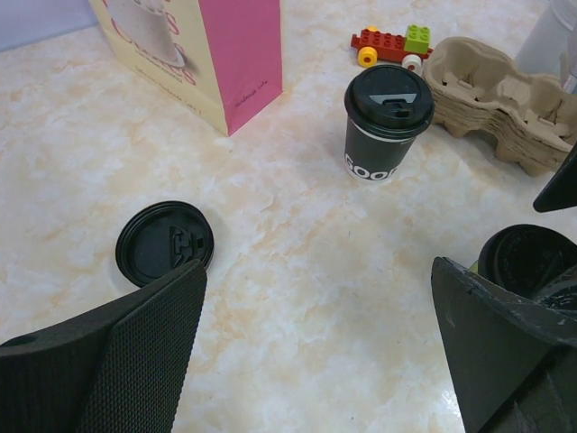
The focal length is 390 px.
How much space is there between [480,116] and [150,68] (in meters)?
0.411

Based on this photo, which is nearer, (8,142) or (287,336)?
(287,336)

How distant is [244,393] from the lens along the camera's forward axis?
35.6cm

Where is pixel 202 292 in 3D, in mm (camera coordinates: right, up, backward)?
(-32, -29, -149)

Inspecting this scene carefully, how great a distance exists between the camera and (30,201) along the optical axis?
448 millimetres

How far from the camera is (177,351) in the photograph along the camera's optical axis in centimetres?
12.1

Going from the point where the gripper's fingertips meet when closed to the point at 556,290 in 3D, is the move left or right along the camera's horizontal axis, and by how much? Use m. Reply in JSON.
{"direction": "right", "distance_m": 0.164}

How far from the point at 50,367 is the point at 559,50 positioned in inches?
21.96

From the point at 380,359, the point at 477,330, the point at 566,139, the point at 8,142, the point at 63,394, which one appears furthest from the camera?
the point at 8,142

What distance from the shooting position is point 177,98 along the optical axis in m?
0.526

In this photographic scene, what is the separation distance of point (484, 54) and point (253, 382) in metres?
0.460

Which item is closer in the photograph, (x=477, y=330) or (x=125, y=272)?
(x=477, y=330)

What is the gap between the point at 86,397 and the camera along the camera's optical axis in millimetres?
76

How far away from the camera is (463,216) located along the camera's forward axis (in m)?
0.446

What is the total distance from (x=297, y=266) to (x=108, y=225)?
21.0cm

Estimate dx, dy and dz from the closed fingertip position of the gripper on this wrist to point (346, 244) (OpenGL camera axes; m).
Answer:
(0.053, -0.011, -0.279)

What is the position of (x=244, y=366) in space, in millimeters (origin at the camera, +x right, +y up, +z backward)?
(-40, -140, -367)

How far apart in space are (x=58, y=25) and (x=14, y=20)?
50 mm

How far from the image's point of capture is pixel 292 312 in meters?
0.391

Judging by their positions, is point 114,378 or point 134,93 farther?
point 134,93

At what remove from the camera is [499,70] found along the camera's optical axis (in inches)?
18.28

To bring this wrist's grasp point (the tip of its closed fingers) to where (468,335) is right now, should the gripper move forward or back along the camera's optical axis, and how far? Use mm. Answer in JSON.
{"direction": "back", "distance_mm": 41}

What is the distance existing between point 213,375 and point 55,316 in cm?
16.4

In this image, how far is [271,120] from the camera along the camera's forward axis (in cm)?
51.1

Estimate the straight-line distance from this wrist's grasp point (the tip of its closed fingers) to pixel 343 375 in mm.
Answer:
254

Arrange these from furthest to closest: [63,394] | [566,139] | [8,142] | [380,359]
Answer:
[8,142], [566,139], [380,359], [63,394]

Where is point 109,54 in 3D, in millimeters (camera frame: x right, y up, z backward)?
(-251, 228, -566)
